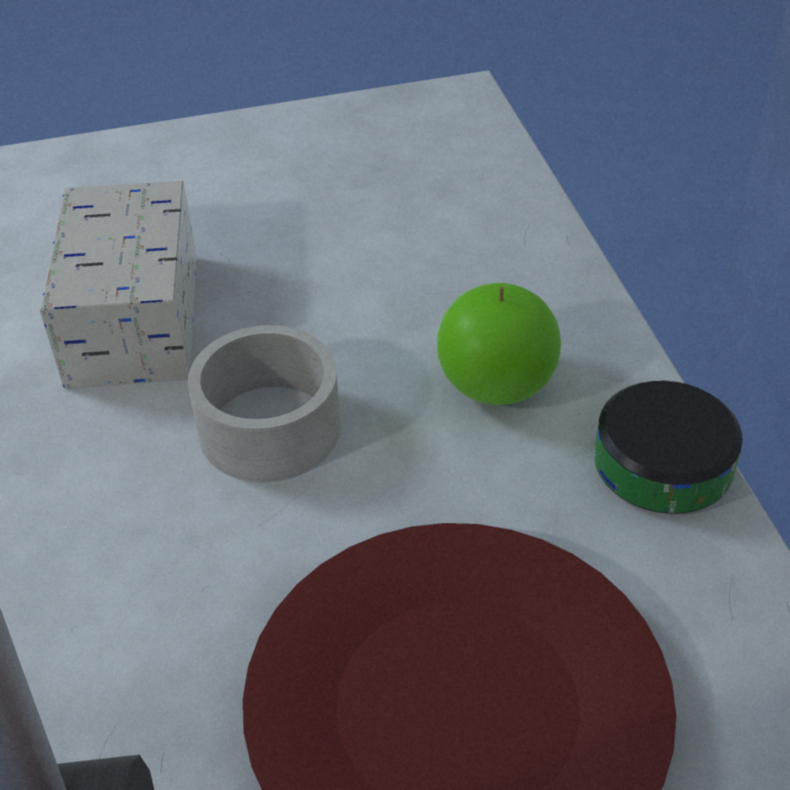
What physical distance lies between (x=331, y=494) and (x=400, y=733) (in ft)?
0.551

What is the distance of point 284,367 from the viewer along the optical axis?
2.544ft

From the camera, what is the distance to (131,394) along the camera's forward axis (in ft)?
2.583

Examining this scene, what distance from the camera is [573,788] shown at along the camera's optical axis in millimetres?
576

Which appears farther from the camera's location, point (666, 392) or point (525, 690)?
point (666, 392)

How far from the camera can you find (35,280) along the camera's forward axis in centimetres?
87.5

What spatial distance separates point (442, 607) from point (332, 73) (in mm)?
2356

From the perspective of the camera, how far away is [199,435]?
0.737 m

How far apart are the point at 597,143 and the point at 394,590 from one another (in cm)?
209.3

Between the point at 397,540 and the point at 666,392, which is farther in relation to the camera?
the point at 666,392

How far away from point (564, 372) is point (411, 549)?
0.619 ft

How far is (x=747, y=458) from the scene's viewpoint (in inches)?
54.73

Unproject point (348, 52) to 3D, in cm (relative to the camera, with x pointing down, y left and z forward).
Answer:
(-83.6, 11.3, 290.1)

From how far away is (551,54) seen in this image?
287.1 centimetres

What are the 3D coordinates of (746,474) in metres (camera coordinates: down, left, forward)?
(0.094, -0.415, 1.400)

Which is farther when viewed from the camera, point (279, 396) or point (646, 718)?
point (279, 396)

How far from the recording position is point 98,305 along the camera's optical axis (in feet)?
2.444
